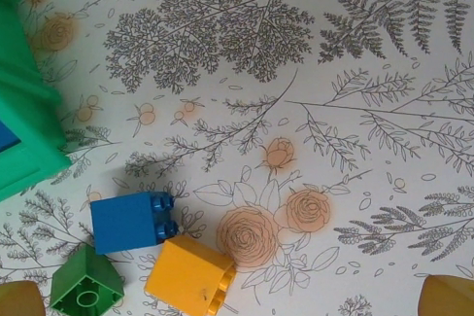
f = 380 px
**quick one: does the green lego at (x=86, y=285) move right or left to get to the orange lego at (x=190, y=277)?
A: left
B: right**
B

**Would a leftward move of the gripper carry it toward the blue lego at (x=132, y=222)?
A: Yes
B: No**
A

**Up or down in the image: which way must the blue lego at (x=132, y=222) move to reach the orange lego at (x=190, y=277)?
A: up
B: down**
B

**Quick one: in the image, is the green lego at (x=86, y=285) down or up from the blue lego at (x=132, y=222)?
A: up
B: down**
B

